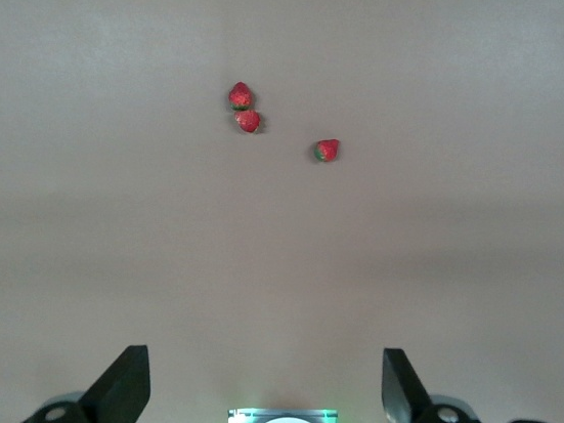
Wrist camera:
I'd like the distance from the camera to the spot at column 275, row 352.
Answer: The distance from the camera to the spot at column 275, row 352 is 26.7 inches.
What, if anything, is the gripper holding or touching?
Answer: Nothing
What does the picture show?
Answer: It shows a pale, mostly empty surface with a touching pair of red strawberries and another one off to the right, with two dark gripper fingers at the bottom edge.
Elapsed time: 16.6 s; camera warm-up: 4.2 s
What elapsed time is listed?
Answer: The elapsed time is 16.6 s.
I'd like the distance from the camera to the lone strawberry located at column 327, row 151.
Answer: From the look of it, the lone strawberry located at column 327, row 151 is 22.0 inches from the camera.
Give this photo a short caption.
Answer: Strawberries lie on a plain pale surface in front of an open gripper.
